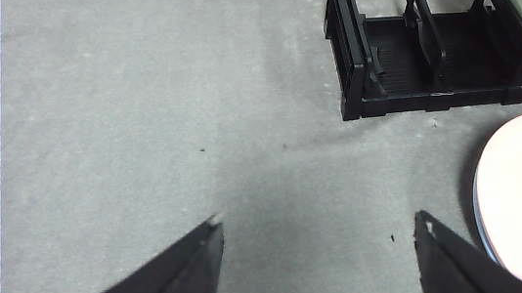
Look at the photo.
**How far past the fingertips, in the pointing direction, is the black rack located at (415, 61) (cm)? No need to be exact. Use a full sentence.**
Projected onto the approach axis, the distance from the fingertips to the black rack located at (415, 61) comes to 34 cm.

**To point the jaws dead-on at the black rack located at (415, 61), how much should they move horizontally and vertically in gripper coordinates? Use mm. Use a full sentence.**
Aligning the claw with the black rack located at (415, 61) in the gripper's frame takes 97 mm right and 31 mm down.

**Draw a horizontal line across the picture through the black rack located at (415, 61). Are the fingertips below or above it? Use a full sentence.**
The fingertips appear below the black rack located at (415, 61) in the picture.

